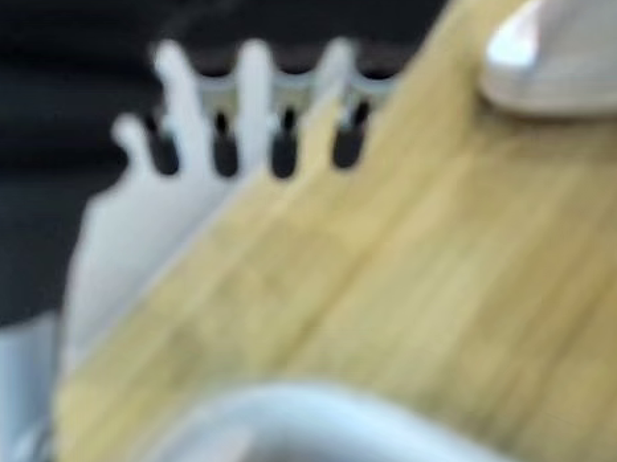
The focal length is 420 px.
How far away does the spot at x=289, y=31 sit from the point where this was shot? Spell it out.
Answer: Eight centimetres.
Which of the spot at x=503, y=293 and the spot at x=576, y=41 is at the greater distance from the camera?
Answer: The spot at x=576, y=41.
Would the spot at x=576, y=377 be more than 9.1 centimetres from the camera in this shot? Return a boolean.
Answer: True
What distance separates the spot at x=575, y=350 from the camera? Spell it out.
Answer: Eighteen centimetres.
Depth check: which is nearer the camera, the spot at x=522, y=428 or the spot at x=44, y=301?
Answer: The spot at x=44, y=301.
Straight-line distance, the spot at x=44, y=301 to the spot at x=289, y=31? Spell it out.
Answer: Seven centimetres.
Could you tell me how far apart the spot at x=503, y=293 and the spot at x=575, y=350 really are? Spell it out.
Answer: Three centimetres.
